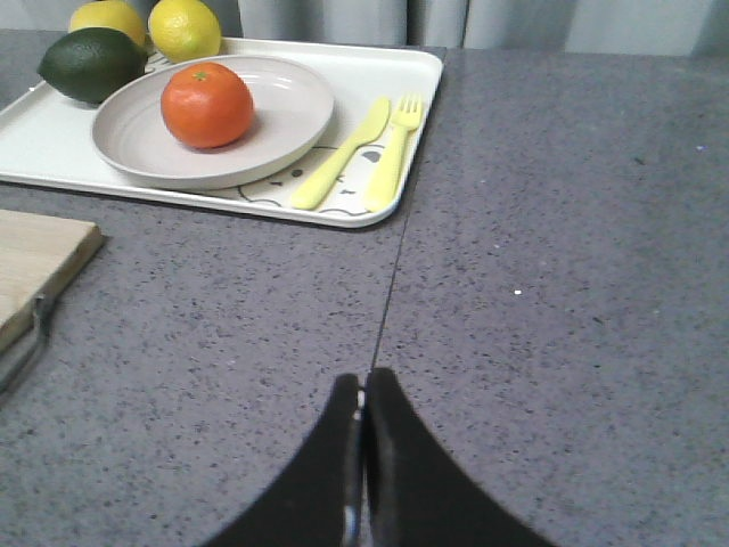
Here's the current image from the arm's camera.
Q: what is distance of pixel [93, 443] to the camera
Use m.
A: Around 0.285 meters.
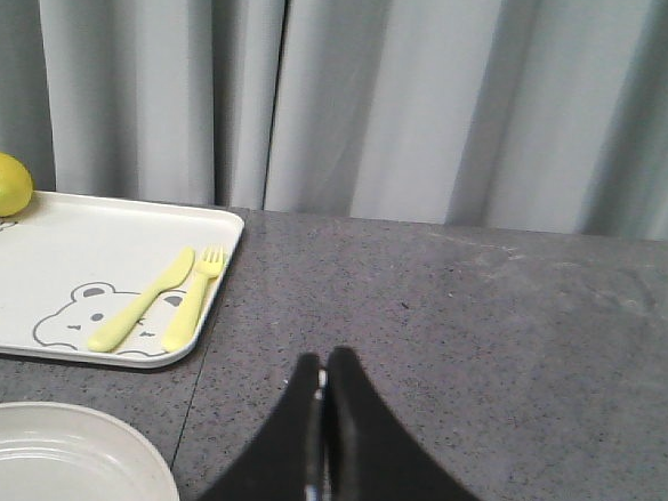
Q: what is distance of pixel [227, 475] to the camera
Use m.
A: Around 0.072 meters.
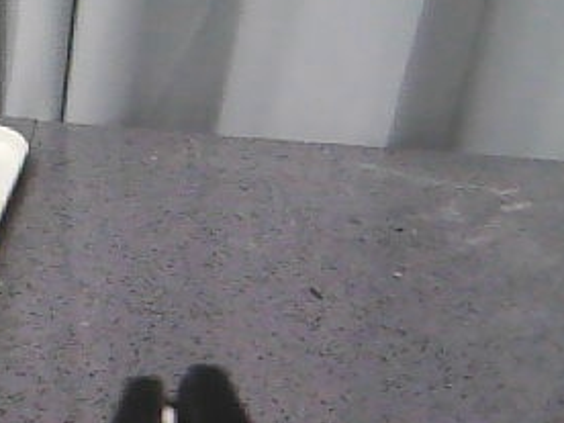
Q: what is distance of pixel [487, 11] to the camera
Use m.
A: Around 0.719 meters.
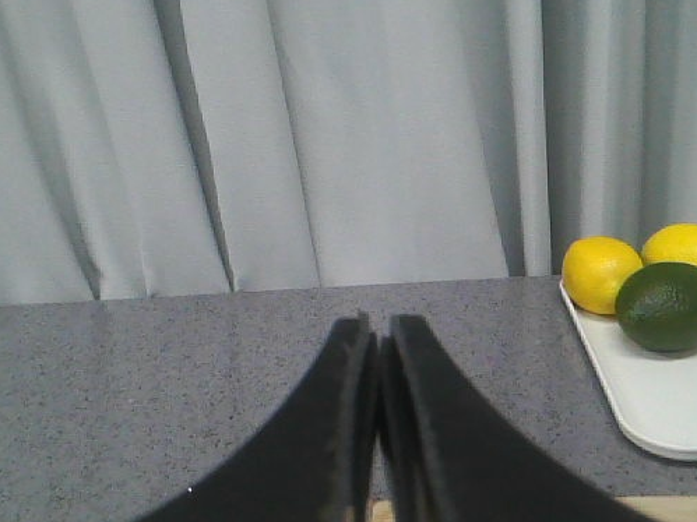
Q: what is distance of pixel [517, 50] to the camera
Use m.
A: Around 0.603 meters.
